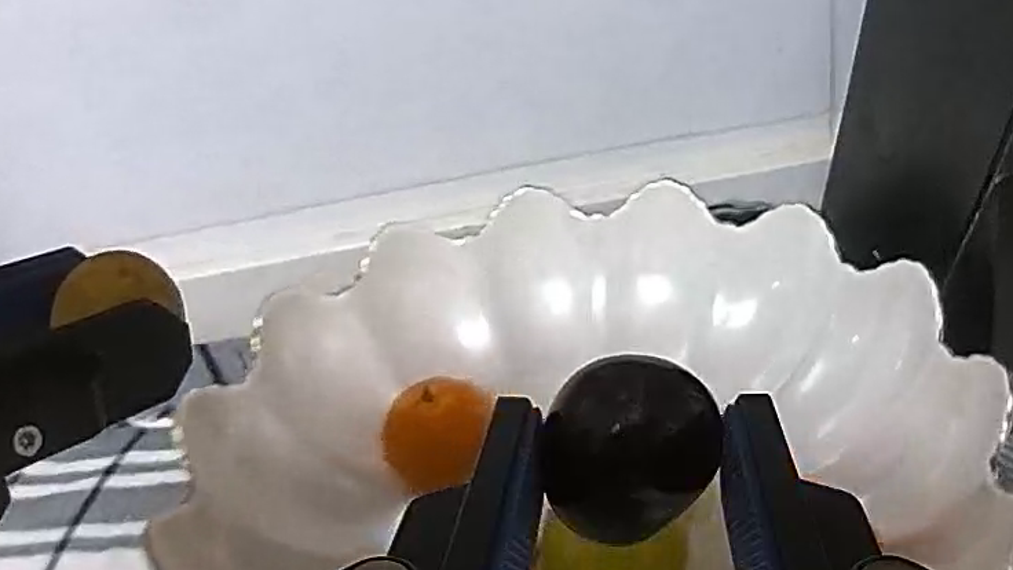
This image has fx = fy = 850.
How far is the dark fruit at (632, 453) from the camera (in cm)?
11.9
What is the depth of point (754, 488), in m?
0.097
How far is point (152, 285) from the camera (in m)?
0.133
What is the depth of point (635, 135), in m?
0.425
